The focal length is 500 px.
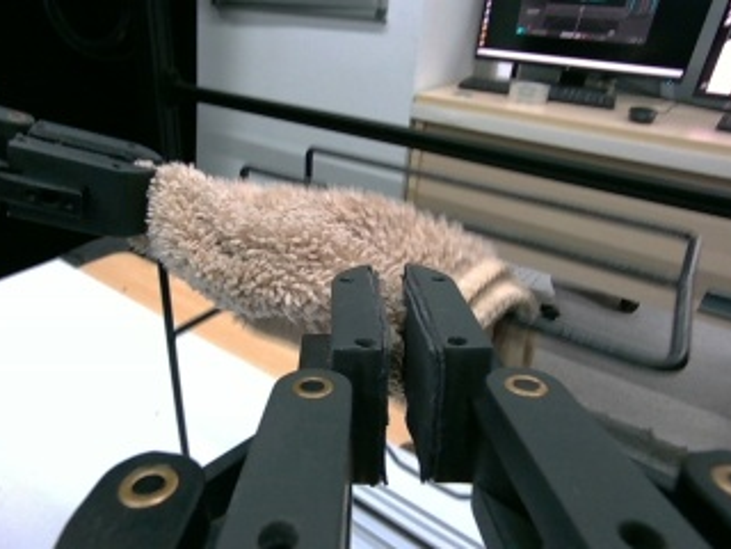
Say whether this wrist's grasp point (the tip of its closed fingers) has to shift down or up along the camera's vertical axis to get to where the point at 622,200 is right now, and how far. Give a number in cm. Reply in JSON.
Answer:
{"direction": "up", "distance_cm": 18.6}

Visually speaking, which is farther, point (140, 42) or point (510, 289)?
point (140, 42)

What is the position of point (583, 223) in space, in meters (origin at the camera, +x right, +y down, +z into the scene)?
(0.559, -0.132, 1.297)

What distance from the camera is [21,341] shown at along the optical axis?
509 mm

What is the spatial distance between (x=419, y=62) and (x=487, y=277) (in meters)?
1.367

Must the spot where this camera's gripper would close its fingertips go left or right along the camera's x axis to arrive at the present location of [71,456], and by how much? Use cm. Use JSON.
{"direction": "left", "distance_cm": 24.3}

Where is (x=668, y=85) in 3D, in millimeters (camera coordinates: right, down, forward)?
(850, -530, 1423)

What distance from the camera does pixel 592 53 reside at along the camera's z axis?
1.473 meters

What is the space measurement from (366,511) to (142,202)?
30.8 cm

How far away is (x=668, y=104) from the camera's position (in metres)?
1.456

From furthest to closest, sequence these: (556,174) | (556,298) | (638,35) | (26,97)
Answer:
(556,298), (638,35), (26,97), (556,174)

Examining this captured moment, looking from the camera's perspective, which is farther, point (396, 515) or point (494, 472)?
point (396, 515)

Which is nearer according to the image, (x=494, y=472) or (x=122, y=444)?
(x=494, y=472)

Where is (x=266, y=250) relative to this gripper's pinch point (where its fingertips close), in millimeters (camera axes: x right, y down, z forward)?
(-27, -12, 3)

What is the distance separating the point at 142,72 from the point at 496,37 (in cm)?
110.4

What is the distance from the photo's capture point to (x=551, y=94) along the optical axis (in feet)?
4.619

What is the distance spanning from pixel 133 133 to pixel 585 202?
1375 mm

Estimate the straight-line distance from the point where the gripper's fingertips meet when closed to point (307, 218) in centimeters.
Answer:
2.7

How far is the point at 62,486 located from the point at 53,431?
0.204 ft

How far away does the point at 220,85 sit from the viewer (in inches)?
66.72

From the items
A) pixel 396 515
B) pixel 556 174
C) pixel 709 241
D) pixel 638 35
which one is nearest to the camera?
pixel 396 515

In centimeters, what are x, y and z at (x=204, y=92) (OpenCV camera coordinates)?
(-45.9, -51.7, 139.0)

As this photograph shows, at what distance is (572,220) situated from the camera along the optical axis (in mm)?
1312

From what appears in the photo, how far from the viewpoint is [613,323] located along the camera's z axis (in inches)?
69.93

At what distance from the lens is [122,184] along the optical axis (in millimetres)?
144

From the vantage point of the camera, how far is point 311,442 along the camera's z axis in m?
0.056

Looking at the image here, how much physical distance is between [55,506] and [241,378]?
0.608 ft
